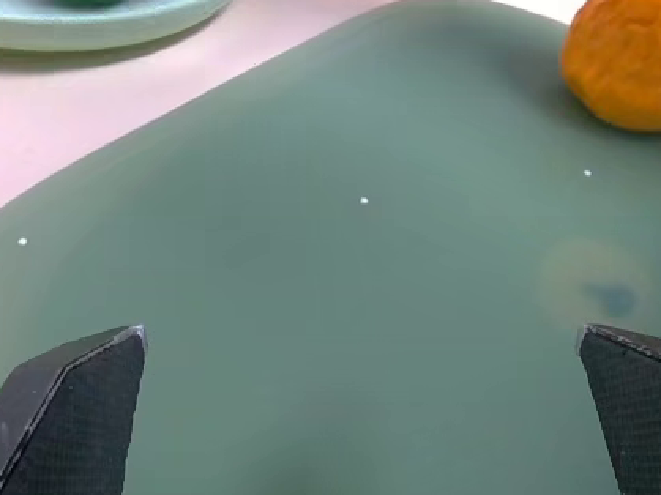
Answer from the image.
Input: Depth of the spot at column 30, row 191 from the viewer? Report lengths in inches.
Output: 7.4
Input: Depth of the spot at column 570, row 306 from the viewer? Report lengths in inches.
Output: 7.3
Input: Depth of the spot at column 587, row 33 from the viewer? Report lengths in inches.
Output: 9.6
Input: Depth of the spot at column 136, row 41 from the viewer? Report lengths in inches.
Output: 9.8
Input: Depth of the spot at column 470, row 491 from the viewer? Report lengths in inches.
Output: 5.5
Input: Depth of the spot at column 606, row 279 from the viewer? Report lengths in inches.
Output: 7.7
